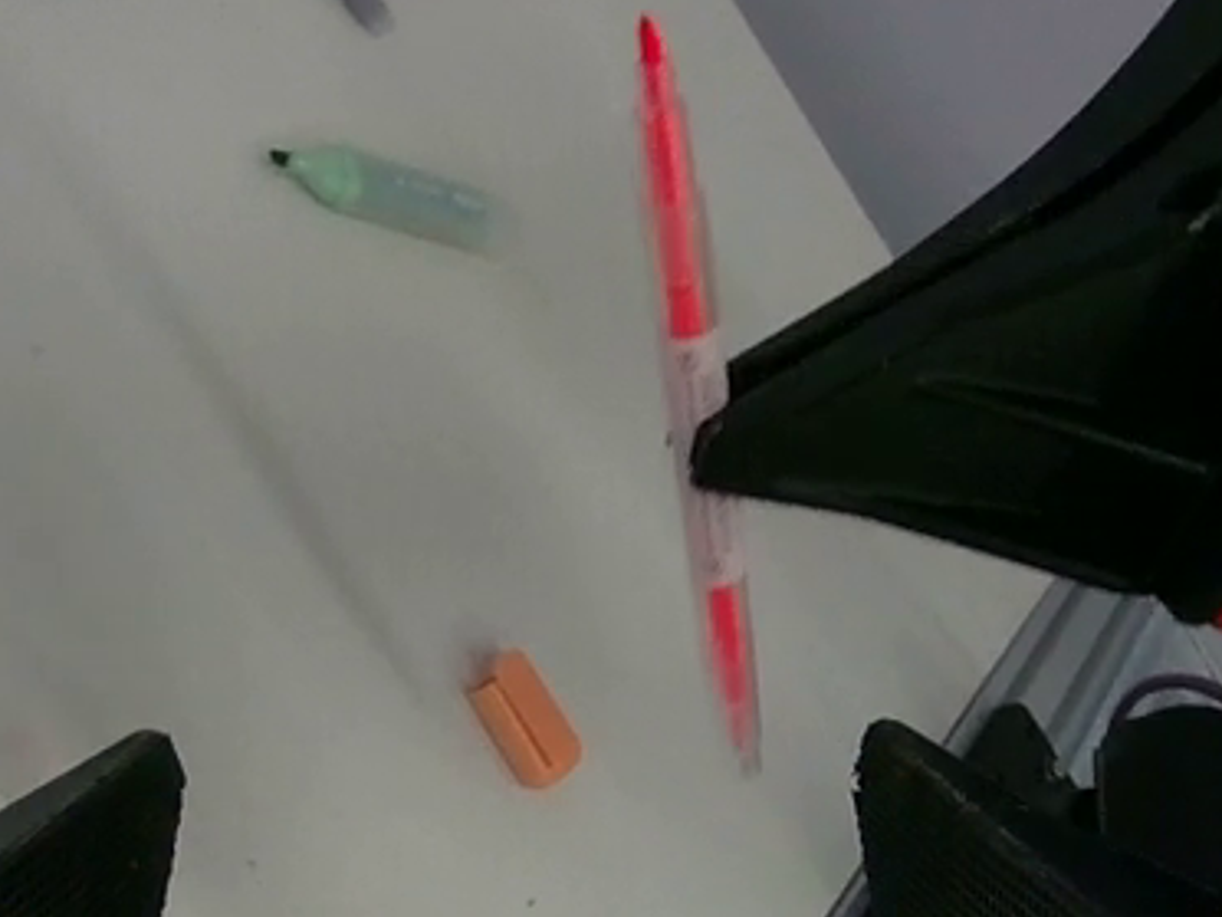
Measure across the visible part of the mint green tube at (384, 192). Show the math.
True size ≈ 8.7 cm
Edge pixels: (269, 157), (492, 226)
Size in the image = √((492 − 269)² + (226 − 157)²) = 233 px
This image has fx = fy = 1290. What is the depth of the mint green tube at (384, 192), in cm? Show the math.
Distance = focal length × true size ÷ size in the image = 1290 × 8.7 ÷ 233 = 48.2 cm
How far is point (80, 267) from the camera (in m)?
0.385
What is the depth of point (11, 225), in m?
0.375
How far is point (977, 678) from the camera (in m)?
0.604
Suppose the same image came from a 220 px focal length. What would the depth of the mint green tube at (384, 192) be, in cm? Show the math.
Distance = focal length × true size ÷ size in the image = 220 × 8.7 ÷ 233 = 8.2 cm
